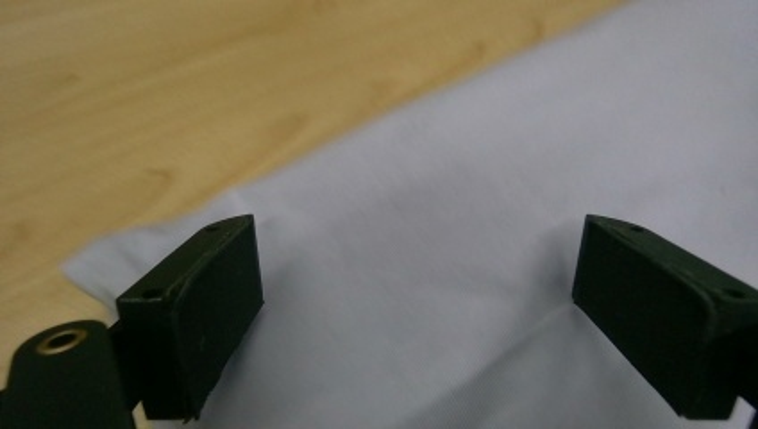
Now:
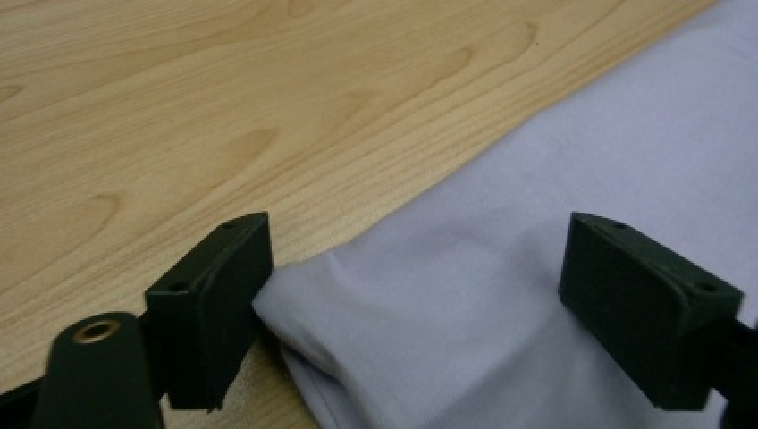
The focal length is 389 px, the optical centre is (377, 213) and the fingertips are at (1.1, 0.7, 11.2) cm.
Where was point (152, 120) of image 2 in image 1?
[195, 105]
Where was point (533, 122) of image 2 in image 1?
[548, 114]
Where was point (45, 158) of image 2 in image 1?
[102, 138]
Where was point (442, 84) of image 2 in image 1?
[456, 73]
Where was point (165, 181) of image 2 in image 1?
[209, 158]
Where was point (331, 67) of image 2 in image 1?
[355, 58]
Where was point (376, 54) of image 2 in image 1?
[396, 48]
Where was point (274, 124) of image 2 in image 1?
[304, 109]
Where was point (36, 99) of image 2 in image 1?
[90, 85]
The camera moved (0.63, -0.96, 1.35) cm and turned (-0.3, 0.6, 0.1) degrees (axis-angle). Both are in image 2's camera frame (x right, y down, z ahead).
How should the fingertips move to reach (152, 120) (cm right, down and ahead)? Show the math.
Match in image 1: (195, 105)
Lens distortion: small
Corrected for the turn = (195, 105) rotated by (0.3, -0.6, -0.1) degrees = (190, 103)
Shift in x = 190 - 152 = 38 px
Pixels from centre = 190 - 377 = -187 px
Depth = (focal length · move right - pixels from centre · move ahead) / shift = (389 · 0.63 - (-187) · 1.35) / 38 = (245.07 - (-252.45)) / 38 = 497.52 / 38 = 13.1 cm
Right of the camera = (x - centre x) · depth / focal length = (152 - 377) · 13.1 / 389 = -7.6 cm
Down from the camera = (y - centre y) · depth / focal length = (120 - 213) · 13.1 / 389 = -3.1 cm
Offset = (right, down, depth) - fingertips = (-7.6, -3.1, 13.1) - (1.1, 0.7, 11.2) = (-8.7, -3.8, 1.9) cm
If I closed now, would that point be between the fingertips? no
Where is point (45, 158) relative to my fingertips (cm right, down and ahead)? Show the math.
Match in image 1: (102, 138)
Lens distortion: small
Corrected for the turn = (102, 138) rotated by (0.3, -0.6, -0.1) degrees = (95, 136)
Shift in x = 95 - 45 = 50 px
Pixels from centre = 95 - 377 = -282 px
Depth = (focal length · move right - pixels from centre · move ahead) / shift = (389 · 0.63 - (-282) · 1.35) / 50 = (245.07 - (-380.7)) / 50 = 625.77 / 50 = 12.5 cm
Right of the camera = (x - centre x) · depth / focal length = (45 - 377) · 12.5 / 389 = -10.7 cm
Down from the camera = (y - centre y) · depth / focal length = (158 - 213) · 12.5 / 389 = -1.8 cm
Offset = (right, down, depth) - fingertips = (-10.7, -1.8, 12.5) - (1.1, 0.7, 11.2) = (-11.8, -2.5, 1.3) cm
If I closed now, would that point be between the fingertips? no
